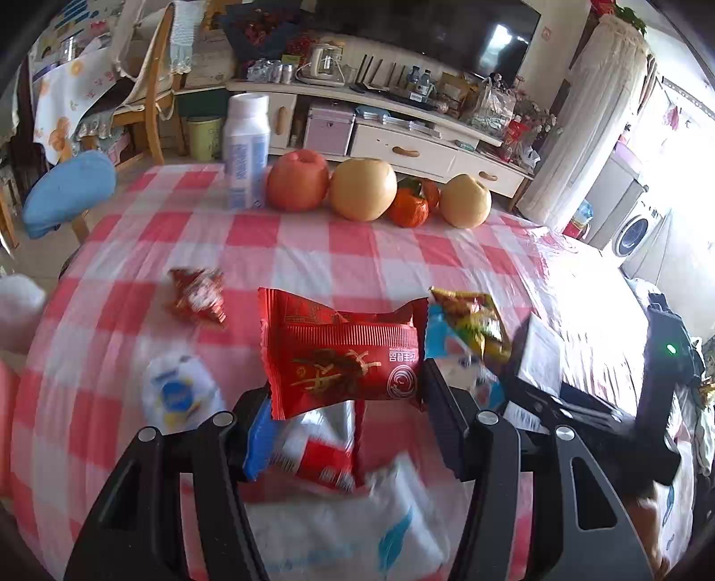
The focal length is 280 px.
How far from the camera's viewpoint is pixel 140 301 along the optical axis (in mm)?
188

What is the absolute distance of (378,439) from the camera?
17.5cm

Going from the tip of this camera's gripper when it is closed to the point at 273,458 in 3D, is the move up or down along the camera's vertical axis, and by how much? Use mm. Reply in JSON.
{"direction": "down", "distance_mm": 56}

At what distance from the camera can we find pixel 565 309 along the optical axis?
0.337 m

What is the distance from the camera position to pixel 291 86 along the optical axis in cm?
93.7

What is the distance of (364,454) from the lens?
6.55 inches

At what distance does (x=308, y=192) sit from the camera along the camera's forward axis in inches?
11.54

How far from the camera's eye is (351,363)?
10.6 centimetres

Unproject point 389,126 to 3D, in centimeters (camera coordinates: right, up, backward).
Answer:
(15.1, 83.2, -116.3)

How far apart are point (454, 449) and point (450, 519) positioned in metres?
0.141

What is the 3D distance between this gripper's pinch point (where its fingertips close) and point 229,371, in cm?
10.8

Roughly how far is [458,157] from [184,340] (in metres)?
1.528

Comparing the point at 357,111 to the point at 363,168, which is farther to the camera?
the point at 357,111

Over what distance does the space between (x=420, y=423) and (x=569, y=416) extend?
11.1 centimetres

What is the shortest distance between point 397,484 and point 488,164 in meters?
1.644

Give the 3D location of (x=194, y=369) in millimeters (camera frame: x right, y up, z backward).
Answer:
(-111, -50, -156)

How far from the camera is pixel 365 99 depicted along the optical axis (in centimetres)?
105.5

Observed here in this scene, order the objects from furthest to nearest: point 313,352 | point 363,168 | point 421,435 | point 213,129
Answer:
point 213,129
point 363,168
point 421,435
point 313,352

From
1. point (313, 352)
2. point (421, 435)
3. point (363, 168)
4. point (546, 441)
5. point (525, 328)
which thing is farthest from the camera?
point (363, 168)

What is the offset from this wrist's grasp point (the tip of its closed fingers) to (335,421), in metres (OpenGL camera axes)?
(-0.014, -0.041, -0.022)

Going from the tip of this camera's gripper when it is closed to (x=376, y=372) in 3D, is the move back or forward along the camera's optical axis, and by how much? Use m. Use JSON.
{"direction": "back", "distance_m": 0.025}

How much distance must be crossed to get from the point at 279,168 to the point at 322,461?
284 mm

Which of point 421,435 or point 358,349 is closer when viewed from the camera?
point 358,349

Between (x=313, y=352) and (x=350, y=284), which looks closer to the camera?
(x=313, y=352)

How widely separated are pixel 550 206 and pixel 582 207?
43.1cm

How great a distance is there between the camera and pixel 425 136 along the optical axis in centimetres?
121.1

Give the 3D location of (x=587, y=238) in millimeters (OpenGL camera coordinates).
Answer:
(1856, 464, -1625)
